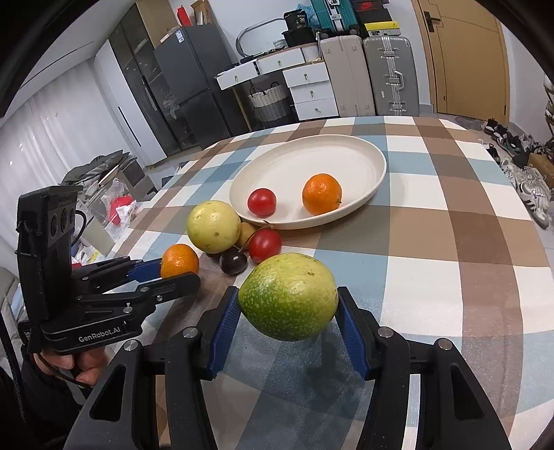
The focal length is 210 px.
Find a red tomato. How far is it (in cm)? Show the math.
Pixel: (262, 202)
Edges: (247, 203), (276, 203)
Size in the image = 276 − 247 = 29 px
True size ≈ 3.5 cm
Depth = focal length × true size / size in the image = 210 × 3.5 / 29 = 25.3 cm
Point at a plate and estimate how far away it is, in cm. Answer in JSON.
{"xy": [353, 160], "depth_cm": 29.4}
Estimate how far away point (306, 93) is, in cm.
156.8
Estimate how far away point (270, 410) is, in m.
0.121
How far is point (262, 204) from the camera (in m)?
0.250
